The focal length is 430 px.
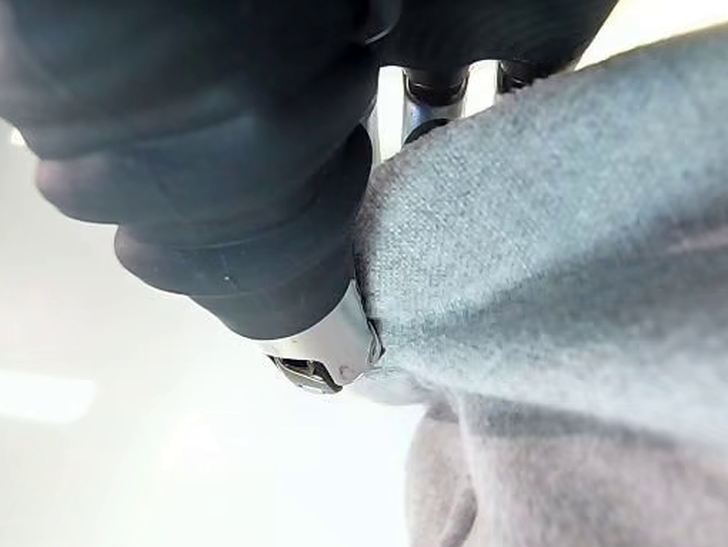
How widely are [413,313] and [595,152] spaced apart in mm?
41

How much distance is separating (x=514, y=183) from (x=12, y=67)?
0.069m

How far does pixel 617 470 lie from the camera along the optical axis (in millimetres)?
68

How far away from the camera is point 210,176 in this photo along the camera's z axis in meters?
0.052

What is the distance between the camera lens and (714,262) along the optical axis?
6.6cm

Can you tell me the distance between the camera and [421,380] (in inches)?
3.55

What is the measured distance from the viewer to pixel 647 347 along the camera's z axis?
0.066 metres

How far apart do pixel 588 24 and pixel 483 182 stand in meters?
0.029

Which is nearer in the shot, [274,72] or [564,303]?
[274,72]

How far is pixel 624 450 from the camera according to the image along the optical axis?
0.226 feet

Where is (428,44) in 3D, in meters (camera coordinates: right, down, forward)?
(0.011, -0.037, 0.071)

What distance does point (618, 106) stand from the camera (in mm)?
67

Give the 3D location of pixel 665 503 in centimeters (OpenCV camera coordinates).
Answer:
(4.3, 3.3, 6.2)

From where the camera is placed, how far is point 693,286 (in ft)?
0.216

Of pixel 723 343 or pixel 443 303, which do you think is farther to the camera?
pixel 443 303

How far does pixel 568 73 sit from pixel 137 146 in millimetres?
66

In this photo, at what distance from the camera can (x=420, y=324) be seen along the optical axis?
3.28 inches

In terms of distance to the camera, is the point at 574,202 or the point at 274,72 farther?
the point at 574,202

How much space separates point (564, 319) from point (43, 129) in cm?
7.9

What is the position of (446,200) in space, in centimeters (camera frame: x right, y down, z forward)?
(1.5, -1.3, 7.8)
